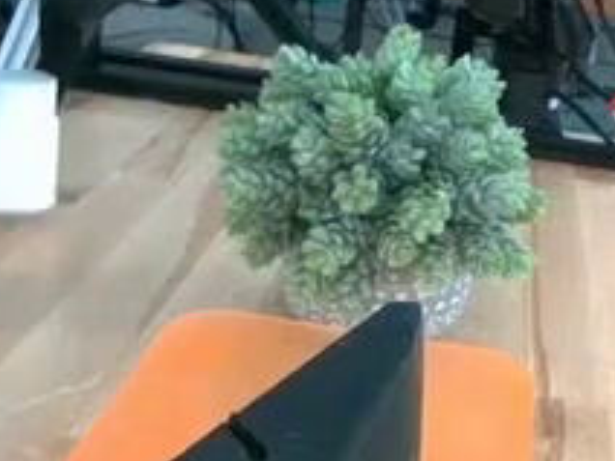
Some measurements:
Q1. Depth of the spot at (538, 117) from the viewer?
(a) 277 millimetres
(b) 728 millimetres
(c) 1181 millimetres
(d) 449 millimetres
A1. b

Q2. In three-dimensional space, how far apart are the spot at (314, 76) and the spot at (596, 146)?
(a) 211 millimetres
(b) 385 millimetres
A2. b

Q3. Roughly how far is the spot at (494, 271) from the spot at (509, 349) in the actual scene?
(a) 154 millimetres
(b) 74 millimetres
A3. b

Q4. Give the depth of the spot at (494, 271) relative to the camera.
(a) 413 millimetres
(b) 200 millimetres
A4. a

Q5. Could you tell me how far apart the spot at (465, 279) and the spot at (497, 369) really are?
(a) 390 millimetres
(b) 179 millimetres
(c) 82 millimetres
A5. c

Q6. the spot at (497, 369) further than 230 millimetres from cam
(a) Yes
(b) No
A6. a

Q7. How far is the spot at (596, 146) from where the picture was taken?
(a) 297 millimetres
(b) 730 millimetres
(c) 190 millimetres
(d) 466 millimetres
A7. b

